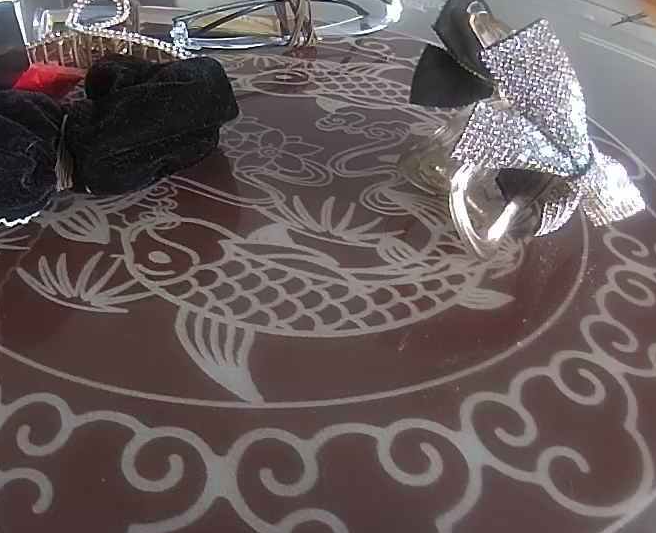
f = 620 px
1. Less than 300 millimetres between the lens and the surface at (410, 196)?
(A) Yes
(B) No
A
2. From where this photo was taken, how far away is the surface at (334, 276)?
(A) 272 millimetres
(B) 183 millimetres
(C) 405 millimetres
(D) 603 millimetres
B
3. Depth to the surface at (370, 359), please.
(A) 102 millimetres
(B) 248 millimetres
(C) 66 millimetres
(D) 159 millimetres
D
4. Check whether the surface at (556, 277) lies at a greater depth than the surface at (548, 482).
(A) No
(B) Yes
B
